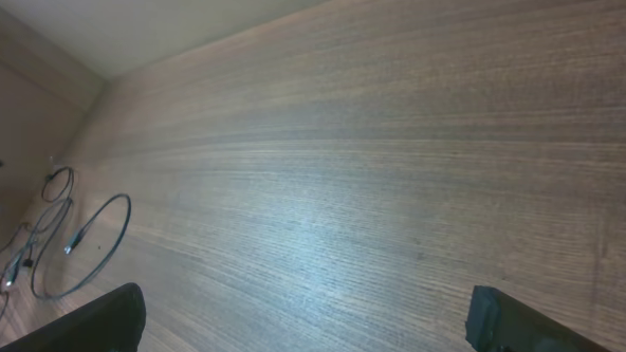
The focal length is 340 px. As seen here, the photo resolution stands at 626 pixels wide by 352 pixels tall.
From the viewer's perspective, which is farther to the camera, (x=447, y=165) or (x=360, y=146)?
(x=360, y=146)

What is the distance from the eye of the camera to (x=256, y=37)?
56.2cm

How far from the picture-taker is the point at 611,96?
0.23 meters

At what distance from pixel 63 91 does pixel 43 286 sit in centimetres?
57.2

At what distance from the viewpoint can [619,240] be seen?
18.9 cm

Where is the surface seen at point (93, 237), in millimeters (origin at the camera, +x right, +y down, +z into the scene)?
(-366, 102, 566)

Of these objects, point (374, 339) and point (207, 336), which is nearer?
point (374, 339)

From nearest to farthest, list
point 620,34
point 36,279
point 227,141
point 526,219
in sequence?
point 526,219
point 620,34
point 227,141
point 36,279

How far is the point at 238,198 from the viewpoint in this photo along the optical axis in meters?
0.40

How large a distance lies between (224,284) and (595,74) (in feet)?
1.16

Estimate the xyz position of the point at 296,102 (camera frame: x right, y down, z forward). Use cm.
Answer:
(-2.0, -9.0, 41.8)

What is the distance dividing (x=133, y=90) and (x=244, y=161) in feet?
1.77

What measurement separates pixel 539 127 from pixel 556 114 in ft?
0.04

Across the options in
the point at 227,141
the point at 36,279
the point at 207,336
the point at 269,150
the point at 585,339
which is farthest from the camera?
the point at 36,279

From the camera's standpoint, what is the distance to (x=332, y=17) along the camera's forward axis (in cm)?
46.0

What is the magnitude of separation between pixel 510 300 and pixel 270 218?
28.5 centimetres

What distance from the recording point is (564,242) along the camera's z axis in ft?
0.67

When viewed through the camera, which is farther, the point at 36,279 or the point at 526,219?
the point at 36,279

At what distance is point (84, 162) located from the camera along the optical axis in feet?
2.53

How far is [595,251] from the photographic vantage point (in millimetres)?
193

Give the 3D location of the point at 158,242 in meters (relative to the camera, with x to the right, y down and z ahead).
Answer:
(-0.203, 0.088, 0.448)

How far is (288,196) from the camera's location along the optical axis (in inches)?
13.86

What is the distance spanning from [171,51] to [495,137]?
2.330 feet
